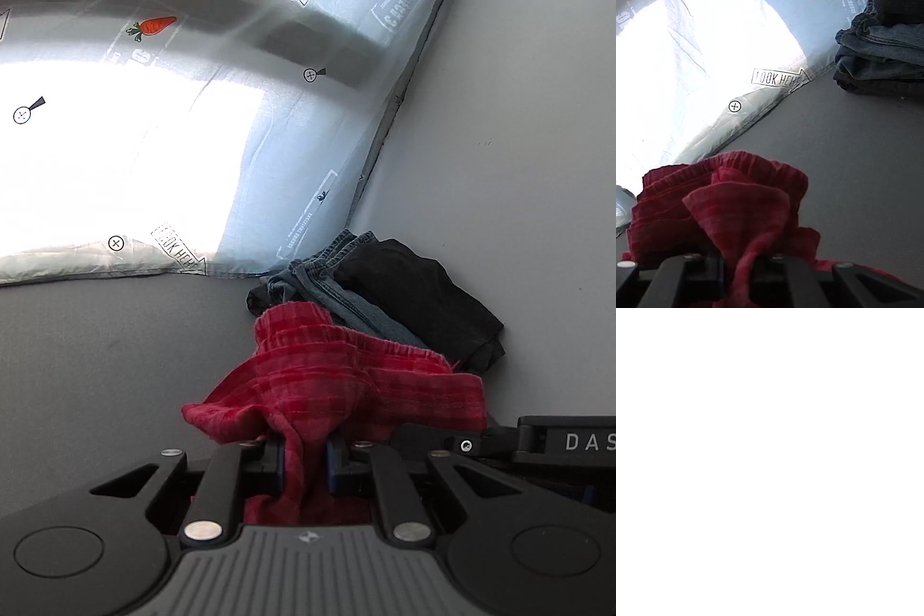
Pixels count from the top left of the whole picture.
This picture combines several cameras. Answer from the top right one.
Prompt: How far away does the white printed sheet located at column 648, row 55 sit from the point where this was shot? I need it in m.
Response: ~0.597 m

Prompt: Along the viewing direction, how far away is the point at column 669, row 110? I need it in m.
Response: ~0.678 m

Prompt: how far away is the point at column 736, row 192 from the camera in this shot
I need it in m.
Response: ~0.131 m

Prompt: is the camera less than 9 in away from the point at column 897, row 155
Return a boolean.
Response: false

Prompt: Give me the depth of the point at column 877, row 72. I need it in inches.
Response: ~17.7 in

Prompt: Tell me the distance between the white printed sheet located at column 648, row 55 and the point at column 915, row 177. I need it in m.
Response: ~0.557 m

